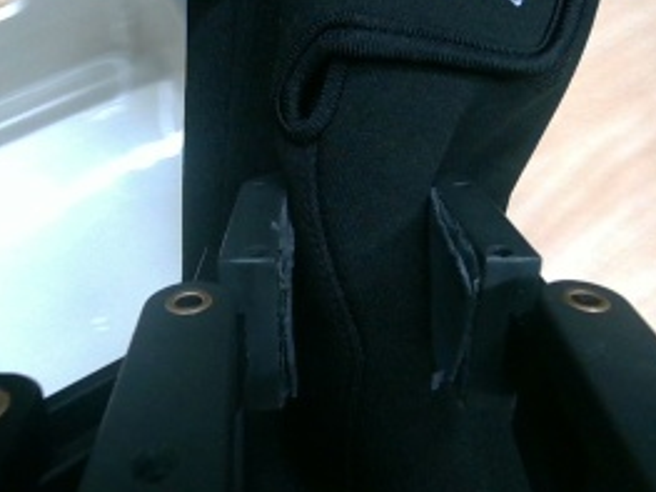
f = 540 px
Prompt: Locate the black fabric and estimate the distance from the camera (cm). Format: JSON
Response: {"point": [390, 116], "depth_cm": 8.7}

Prompt: Tell me how far into the scene the spot at pixel <347, 325> sits, measured from the camera. Answer in cm. Format: JSON
Response: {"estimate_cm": 8.9}

Prompt: Of the spot at pixel <205, 113> and the spot at pixel <465, 201>, which is a longer way from the camera? Format: JSON
Response: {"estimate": "spot at pixel <205, 113>"}

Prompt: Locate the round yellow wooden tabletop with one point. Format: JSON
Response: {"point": null}

